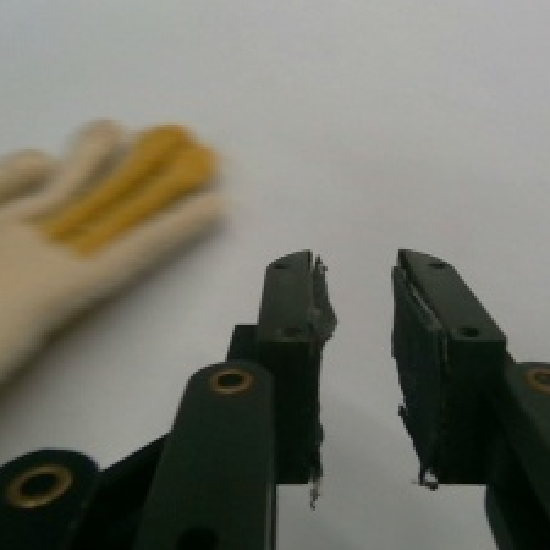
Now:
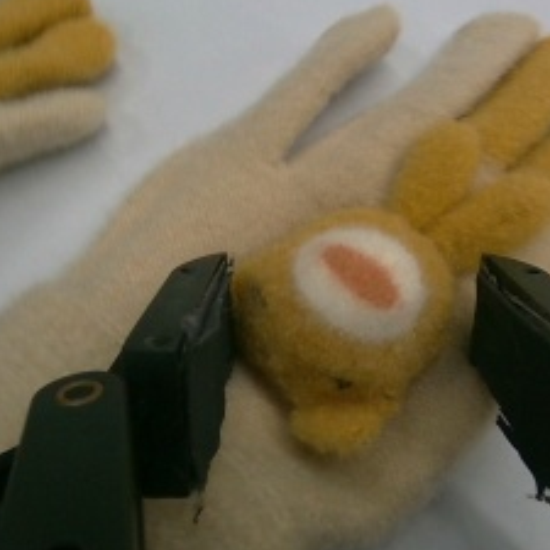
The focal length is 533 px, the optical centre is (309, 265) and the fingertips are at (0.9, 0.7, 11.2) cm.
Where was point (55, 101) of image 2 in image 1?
[195, 203]
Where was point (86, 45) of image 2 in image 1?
[199, 163]
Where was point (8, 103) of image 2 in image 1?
[169, 211]
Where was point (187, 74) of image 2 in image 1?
[268, 165]
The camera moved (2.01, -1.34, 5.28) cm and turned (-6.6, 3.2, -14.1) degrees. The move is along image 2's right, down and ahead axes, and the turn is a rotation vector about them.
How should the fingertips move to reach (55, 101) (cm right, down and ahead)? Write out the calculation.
Same point in image 1: (195, 203)
Lens distortion: small
Corrected for the turn = (195, 203) rotated by (6.6, -3.2, 14.1) degrees = (188, 108)
Parallax in x = 188 - 55 = 133 px
Pixels from centre = 188 - 309 = -121 px
Depth = (focal length * move right - pixels from centre * move ahead) / parallax = (533 * 2.01 - (-121) * 5.28) / 133 = (1071.33 - (-638.88)) / 133 = 1710.21 / 133 = 12.9 cm
Right of the camera = (x - centre x) * depth / focal length = (55 - 309) * 12.9 / 533 = -6.1 cm
Down from the camera = (y - centre y) * depth / focal length = (101 - 265) * 12.9 / 533 = -4.0 cm
From the fingertips = (right, down, depth) - fingertips = (-6.1, -4.0, 12.9) - (0.9, 0.7, 11.2) = (-7.0, -4.7, 1.7) cm
Would closing now pinch that exact spot? no
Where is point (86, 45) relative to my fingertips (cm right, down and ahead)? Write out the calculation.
Same point in image 1: (199, 163)
Lens distortion: small
Corrected for the turn = (199, 163) rotated by (6.6, -3.2, 14.1) degrees = (201, 68)
Parallax in x = 201 - 86 = 115 px
Pixels from centre = 201 - 309 = -108 px
Depth = (focal length * move right - pixels from centre * move ahead) / parallax = (533 * 2.01 - (-108) * 5.28) / 115 = (1071.33 - (-570.24)) / 115 = 1641.57 / 115 = 14.3 cm
Right of the camera = (x - centre x) * depth / focal length = (86 - 309) * 14.3 / 533 = -6.0 cm
Down from the camera = (y - centre y) * depth / focal length = (45 - 265) * 14.3 / 533 = -5.9 cm
From the fingertips = (right, down, depth) - fingertips = (-6.0, -5.9, 14.3) - (0.9, 0.7, 11.2) = (-6.9, -6.6, 3.1) cm
Would closing now pinch that exact spot? no
